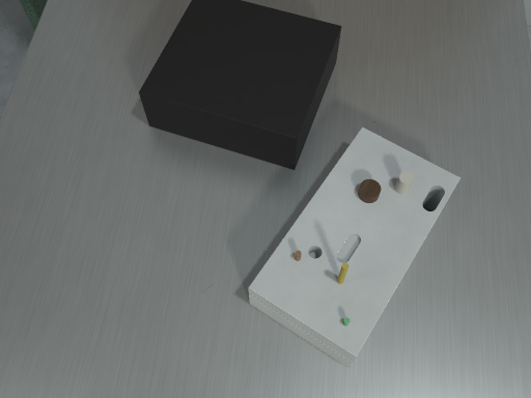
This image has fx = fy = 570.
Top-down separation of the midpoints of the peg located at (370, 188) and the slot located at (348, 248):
2.4 in
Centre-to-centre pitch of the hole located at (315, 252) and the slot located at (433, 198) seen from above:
5.2 in
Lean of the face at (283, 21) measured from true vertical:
90 degrees
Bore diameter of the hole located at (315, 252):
0.5 in
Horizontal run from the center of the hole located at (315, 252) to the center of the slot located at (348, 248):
1.2 in
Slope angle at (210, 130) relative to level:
90 degrees
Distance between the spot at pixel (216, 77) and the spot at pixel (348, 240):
8.9 in
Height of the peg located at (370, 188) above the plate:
0.5 in
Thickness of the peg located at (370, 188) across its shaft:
0.8 in
